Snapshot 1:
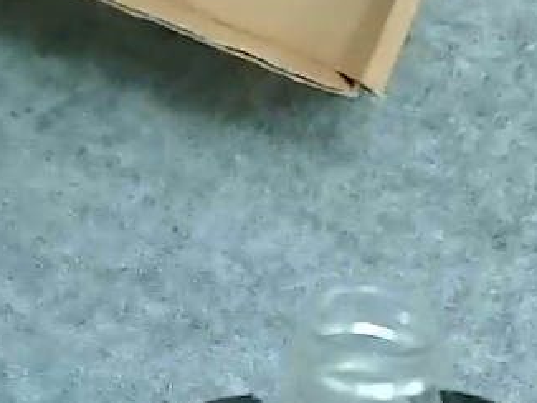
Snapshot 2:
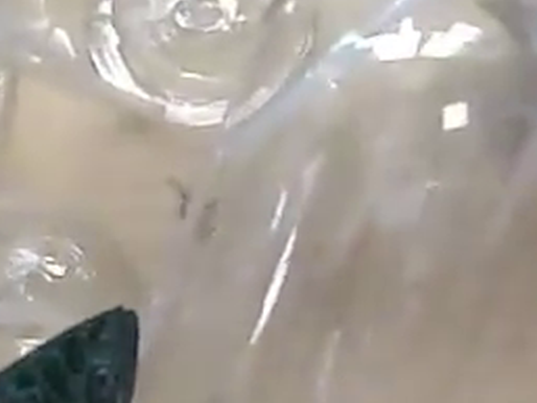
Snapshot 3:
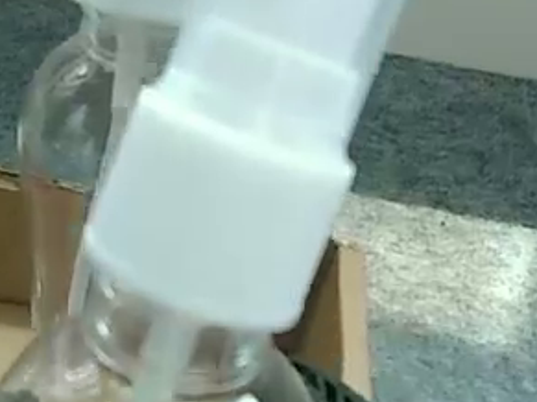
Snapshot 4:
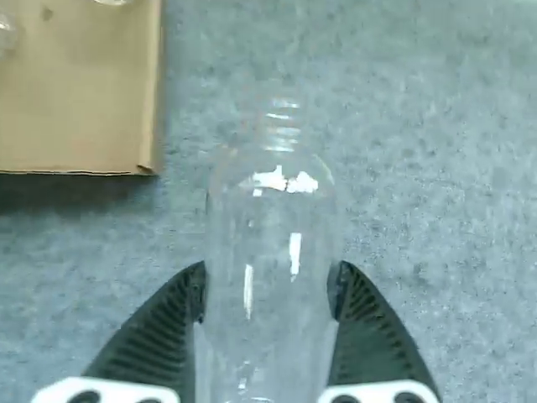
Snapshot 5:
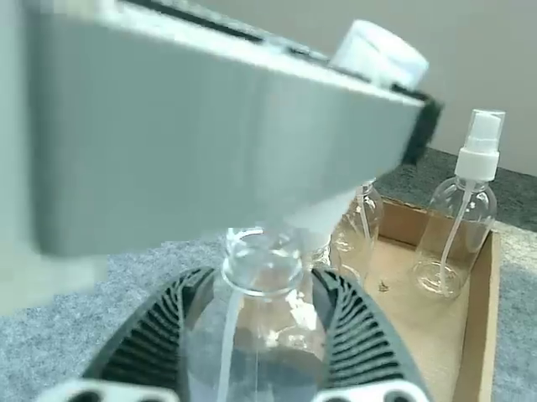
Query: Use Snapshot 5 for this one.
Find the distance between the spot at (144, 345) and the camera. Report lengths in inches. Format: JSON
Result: {"result_in": 3.3}
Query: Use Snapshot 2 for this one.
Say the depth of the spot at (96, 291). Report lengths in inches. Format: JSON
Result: {"result_in": 6.5}
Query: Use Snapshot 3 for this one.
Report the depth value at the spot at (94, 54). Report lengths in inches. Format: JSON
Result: {"result_in": 5.2}
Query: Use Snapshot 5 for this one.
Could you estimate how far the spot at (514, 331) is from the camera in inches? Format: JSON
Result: {"result_in": 10.7}
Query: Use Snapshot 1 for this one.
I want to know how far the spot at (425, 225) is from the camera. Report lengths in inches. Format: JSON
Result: {"result_in": 8.8}
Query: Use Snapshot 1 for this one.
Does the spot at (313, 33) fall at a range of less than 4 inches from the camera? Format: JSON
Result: {"result": false}
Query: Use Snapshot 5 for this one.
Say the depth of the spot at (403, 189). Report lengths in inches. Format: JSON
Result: {"result_in": 15.8}
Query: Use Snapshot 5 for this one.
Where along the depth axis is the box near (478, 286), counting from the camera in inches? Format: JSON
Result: {"result_in": 11.0}
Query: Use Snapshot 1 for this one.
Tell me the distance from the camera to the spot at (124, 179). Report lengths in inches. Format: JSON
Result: {"result_in": 9.0}
